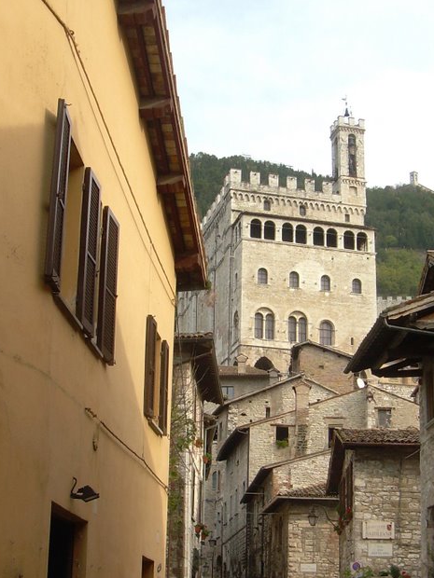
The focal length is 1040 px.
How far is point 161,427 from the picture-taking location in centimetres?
1400

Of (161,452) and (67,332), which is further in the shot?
(161,452)

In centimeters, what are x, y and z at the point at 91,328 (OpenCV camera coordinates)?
(-106, 34, 886)

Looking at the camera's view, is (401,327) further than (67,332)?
Yes

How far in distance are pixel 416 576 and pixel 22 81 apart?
74.7ft

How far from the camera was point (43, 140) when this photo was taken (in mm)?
7432

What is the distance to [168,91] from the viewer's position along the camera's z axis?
12.3m

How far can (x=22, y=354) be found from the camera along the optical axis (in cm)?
684

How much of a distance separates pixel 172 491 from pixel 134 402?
1189cm

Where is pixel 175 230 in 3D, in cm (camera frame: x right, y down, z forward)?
(-62, -86, 1531)

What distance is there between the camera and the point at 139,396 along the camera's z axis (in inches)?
483

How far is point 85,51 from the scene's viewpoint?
29.5 feet

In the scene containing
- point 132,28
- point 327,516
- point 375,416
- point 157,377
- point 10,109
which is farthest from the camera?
point 375,416

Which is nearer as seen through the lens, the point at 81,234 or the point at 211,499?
the point at 81,234

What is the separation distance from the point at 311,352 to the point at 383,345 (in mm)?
43232

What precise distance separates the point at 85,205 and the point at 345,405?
1519 inches

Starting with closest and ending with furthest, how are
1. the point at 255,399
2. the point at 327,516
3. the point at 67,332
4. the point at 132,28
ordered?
the point at 67,332, the point at 132,28, the point at 327,516, the point at 255,399

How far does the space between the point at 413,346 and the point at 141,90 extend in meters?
10.3

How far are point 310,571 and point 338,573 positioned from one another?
4.16 feet

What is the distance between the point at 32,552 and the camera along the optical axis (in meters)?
6.89

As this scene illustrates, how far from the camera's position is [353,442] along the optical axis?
85.1 feet

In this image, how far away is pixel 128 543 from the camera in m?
11.2

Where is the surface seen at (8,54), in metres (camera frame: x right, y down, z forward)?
(-1.34, -1.51, 6.77)
